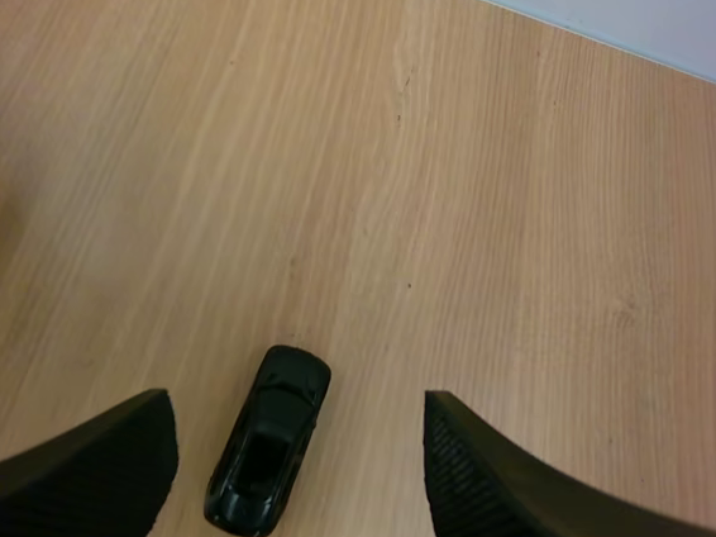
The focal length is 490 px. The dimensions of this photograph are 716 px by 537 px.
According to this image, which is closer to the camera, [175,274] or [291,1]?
[175,274]

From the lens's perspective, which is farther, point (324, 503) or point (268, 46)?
point (268, 46)

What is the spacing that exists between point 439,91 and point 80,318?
0.200 metres

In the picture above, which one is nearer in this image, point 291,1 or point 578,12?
point 291,1

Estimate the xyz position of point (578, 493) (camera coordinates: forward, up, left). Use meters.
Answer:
(0.070, -0.033, -0.032)

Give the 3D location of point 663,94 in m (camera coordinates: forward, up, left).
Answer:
(0.294, 0.104, -0.183)

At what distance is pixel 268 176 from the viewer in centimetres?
22.3

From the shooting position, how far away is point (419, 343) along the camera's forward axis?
214 millimetres

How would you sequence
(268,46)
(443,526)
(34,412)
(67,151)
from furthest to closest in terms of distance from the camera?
(268,46)
(67,151)
(34,412)
(443,526)

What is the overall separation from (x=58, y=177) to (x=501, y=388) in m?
0.209

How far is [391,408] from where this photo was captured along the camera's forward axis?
202mm

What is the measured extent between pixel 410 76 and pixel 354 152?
0.057 m

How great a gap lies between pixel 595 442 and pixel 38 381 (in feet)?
0.756

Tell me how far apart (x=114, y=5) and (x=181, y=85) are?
53 millimetres

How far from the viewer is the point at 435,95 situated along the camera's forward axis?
0.843 ft

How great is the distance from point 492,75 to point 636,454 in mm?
203

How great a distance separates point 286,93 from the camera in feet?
0.782

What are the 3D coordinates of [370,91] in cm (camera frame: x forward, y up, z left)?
(24.9, 8.9, -0.6)

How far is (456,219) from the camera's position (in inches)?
9.32

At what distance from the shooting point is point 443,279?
0.740 ft

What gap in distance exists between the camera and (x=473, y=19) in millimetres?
279

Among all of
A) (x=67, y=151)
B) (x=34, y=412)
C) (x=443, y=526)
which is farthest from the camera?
(x=67, y=151)

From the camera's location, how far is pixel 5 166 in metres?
0.200
